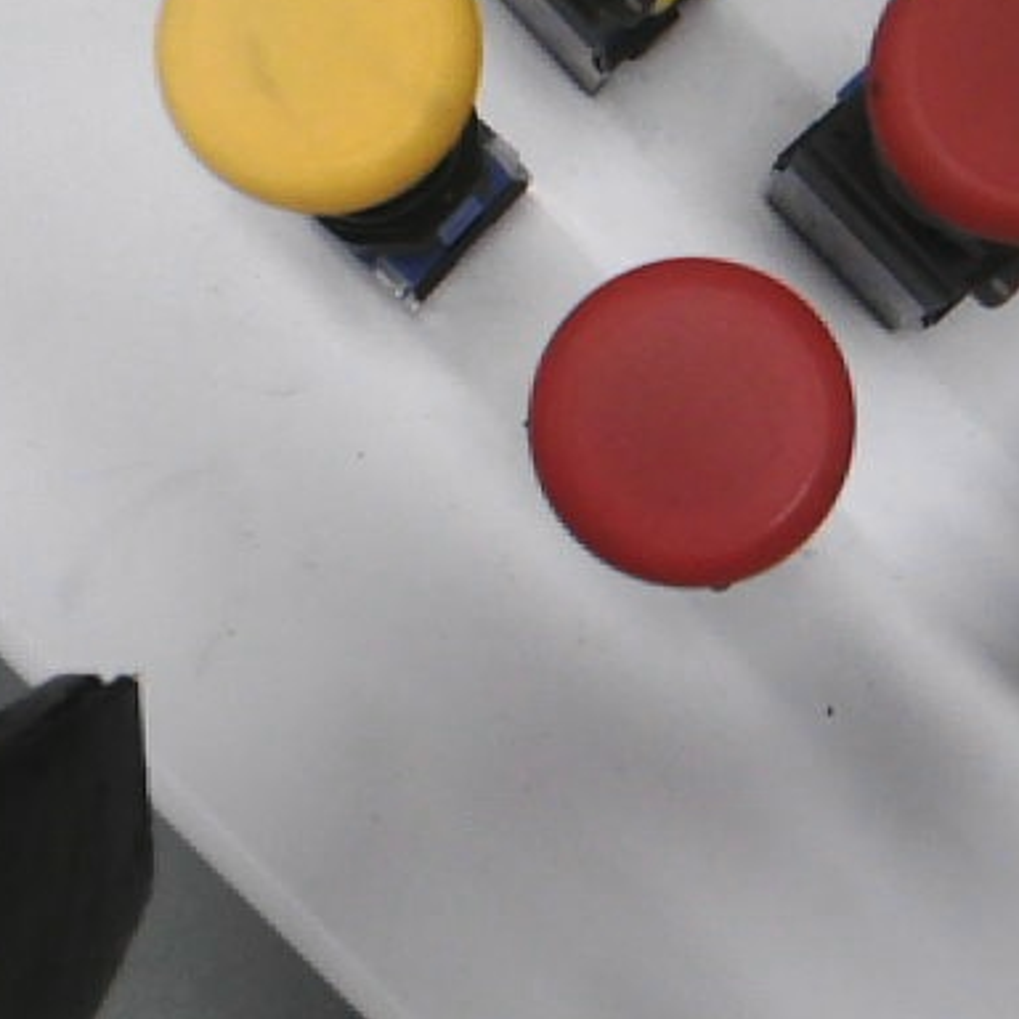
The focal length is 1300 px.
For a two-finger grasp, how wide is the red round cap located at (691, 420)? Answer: 3.7 centimetres
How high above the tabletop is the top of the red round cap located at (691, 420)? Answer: 7.6 centimetres
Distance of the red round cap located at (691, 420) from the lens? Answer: 14.9 centimetres
